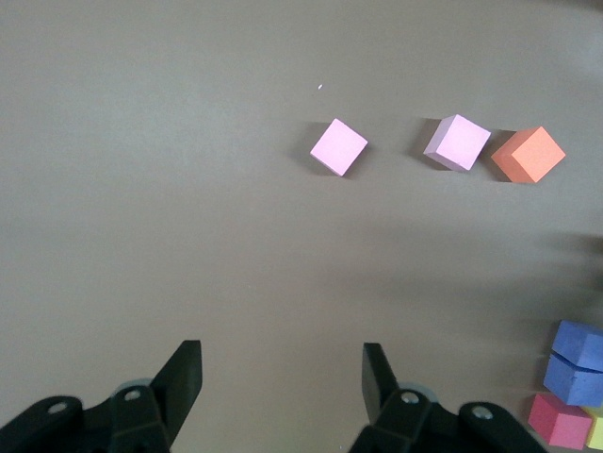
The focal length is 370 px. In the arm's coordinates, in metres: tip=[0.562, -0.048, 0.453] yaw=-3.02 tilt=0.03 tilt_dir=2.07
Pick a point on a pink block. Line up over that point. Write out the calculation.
Pink block: at (340, 145)
Going straight down, the gripper lands at: (295, 235)
Offset right in the image ≈ 0.070 m
Offset up in the image ≈ 0.142 m
Image right, in the arm's axes = (cos(yaw), sin(yaw)) = (cos(-3.02), sin(-3.02)) = (-0.993, -0.121)
Image up, in the arm's axes = (-sin(yaw), cos(yaw)) = (0.121, -0.993)
Move = offset right × image right + offset up × image up = 0.070 × (-0.993, -0.121) + 0.142 × (0.121, -0.993) = (-0.052, -0.149) m
Target = tip + move = (0.562, -0.048) + (-0.052, -0.149) = (0.510, -0.197) m
Length of the move = √((-0.052)² + (-0.149)²) = 0.158 m
Lined up before the move (within 0.02 m)? 0.158 ≥ 0.02, so no
